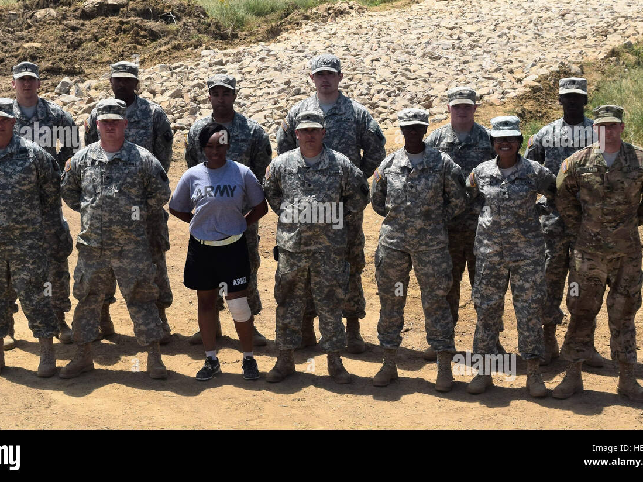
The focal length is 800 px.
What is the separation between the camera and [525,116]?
15.5m

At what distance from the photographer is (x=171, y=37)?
74.2 ft

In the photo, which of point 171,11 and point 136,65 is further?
point 171,11

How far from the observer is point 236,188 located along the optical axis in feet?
24.1

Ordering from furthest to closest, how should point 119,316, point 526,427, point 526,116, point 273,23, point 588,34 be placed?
point 273,23, point 588,34, point 526,116, point 119,316, point 526,427

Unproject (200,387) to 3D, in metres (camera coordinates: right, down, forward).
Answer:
(-1.14, 1.38, 7.50)

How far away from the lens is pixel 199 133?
24.5 ft

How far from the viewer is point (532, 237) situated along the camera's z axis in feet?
22.8

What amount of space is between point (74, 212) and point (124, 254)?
20.3 feet

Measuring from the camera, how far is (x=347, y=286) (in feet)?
24.6

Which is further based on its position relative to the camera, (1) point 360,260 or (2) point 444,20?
(2) point 444,20

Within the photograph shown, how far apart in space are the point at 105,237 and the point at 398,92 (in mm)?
10783

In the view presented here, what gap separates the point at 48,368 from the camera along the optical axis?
766 cm

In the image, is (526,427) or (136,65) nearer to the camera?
(526,427)

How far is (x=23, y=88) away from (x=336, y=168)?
359 centimetres

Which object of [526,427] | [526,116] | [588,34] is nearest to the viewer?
[526,427]

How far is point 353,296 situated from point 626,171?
9.66ft

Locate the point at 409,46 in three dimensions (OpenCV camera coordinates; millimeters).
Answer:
(2179, -4801, 19684)

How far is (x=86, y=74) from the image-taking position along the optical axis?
20.8 meters

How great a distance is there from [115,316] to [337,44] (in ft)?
41.4

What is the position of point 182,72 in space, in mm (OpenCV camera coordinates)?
(-3420, -4162, 19600)

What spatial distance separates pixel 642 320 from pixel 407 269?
11.1ft

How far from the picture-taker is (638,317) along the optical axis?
921 cm
